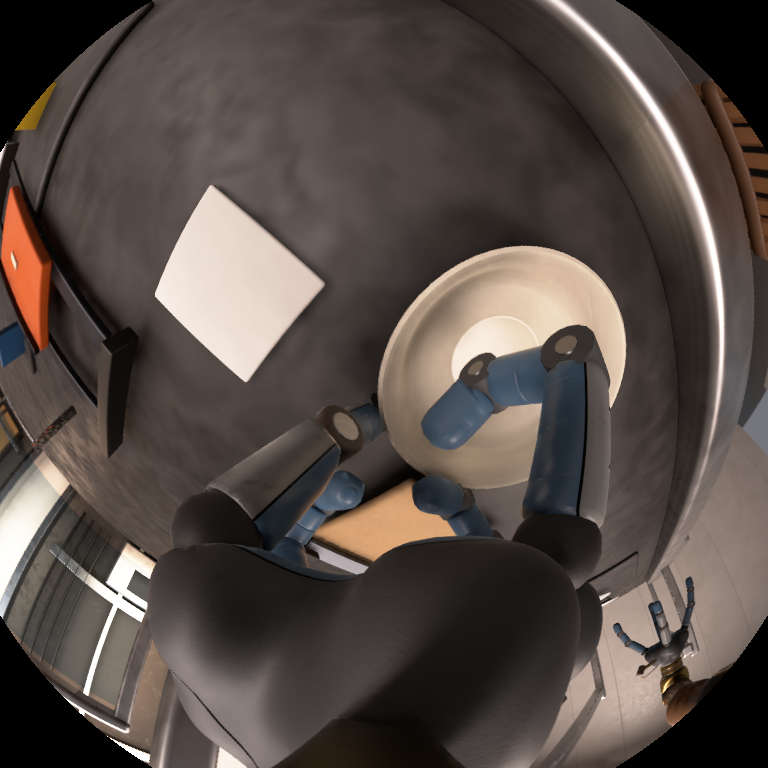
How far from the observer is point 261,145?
9.8cm

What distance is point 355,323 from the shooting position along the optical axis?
153mm

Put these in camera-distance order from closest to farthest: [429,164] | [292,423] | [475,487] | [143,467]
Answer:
[429,164]
[475,487]
[292,423]
[143,467]

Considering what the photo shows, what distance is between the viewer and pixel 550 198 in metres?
0.107

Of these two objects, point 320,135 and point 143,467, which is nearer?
point 320,135

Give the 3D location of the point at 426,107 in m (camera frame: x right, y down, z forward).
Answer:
(0.022, -0.146, 0.088)

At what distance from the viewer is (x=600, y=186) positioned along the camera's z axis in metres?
0.096

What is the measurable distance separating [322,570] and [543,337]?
418mm

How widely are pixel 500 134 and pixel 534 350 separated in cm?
12.4

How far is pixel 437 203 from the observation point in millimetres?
117

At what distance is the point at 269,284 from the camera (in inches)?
5.34

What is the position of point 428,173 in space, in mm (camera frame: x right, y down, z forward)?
(23, -109, 109)

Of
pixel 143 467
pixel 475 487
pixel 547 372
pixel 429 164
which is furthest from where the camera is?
pixel 143 467

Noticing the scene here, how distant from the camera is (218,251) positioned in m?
0.125

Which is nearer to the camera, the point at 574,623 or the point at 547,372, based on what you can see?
the point at 574,623

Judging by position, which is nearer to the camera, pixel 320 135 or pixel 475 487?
pixel 320 135

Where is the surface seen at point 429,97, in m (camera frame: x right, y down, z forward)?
(0.024, -0.152, 0.084)

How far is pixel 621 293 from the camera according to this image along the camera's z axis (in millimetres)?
129

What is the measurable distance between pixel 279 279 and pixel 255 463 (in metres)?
0.108

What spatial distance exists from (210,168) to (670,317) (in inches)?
13.90

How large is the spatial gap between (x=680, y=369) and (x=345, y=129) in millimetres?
327

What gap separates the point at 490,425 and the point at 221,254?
0.659 feet

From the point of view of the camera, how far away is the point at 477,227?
0.400ft
